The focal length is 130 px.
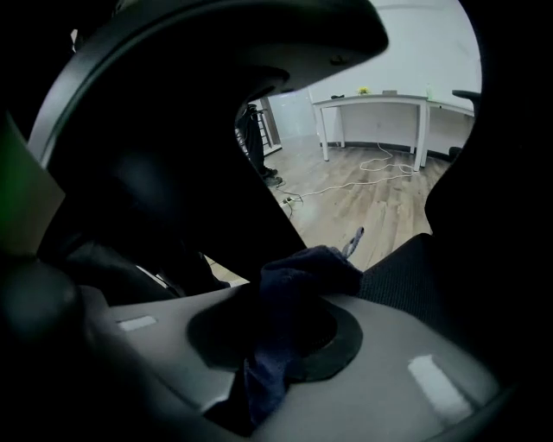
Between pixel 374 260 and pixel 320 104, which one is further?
pixel 320 104

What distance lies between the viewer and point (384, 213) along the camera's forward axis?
70.8cm

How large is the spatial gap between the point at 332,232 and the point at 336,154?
1.49m

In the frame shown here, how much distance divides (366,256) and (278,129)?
10.879 feet

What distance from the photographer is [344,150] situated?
1.75 meters

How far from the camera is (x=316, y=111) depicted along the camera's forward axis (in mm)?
1252

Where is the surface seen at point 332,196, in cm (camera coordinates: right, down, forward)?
(42.7, -19.9, 99.6)

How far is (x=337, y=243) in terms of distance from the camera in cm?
66.9

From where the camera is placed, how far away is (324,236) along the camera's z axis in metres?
0.73

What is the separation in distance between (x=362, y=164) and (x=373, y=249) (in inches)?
45.54

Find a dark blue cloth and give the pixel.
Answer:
(298,277)

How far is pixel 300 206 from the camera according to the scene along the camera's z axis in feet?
3.31

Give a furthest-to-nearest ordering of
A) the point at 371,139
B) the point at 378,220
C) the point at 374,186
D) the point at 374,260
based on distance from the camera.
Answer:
1. the point at 371,139
2. the point at 374,186
3. the point at 378,220
4. the point at 374,260

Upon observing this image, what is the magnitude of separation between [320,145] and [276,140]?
1.25 metres

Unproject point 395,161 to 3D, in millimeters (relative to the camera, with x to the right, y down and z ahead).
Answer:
(1381, -717, 1162)

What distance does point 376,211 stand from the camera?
74.2 centimetres

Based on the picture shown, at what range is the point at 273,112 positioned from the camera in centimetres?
255.1

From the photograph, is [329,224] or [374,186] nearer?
[329,224]
